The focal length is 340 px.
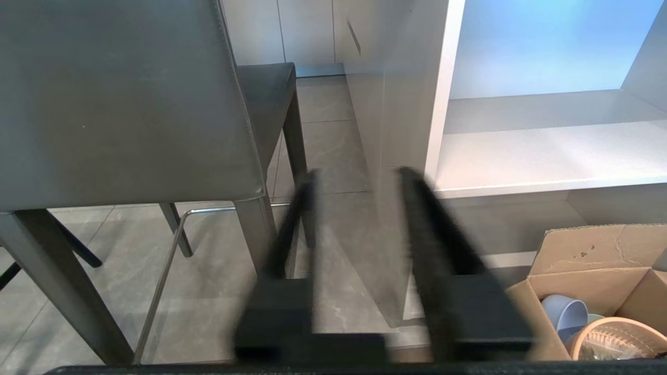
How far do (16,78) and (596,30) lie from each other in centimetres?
95.6

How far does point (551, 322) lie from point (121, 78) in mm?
780

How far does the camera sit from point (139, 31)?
298 millimetres

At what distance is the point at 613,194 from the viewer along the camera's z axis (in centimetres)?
81.4

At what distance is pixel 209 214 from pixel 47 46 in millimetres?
941

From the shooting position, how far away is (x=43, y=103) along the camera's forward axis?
1.102 feet

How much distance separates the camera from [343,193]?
1.249m

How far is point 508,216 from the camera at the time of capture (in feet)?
3.086

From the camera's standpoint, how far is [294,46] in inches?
81.62

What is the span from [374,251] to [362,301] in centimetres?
17.6

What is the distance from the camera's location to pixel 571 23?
685 mm

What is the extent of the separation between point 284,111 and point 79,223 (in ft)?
3.476

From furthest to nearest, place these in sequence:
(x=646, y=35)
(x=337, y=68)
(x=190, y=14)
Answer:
(x=337, y=68)
(x=646, y=35)
(x=190, y=14)

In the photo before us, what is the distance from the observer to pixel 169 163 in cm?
38.2

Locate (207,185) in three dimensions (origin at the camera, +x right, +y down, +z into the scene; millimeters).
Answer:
(-153, -4, 403)

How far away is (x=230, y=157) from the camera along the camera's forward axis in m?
0.380

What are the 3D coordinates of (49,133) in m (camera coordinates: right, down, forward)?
(-0.304, -0.060, 0.356)

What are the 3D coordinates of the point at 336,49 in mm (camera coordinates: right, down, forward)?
(12, -867, 2090)

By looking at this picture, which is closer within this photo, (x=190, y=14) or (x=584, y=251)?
(x=190, y=14)

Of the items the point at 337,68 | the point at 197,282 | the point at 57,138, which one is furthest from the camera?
the point at 337,68

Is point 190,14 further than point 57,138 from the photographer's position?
No

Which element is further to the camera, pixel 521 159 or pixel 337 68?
pixel 337 68

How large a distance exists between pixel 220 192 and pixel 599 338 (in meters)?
0.718
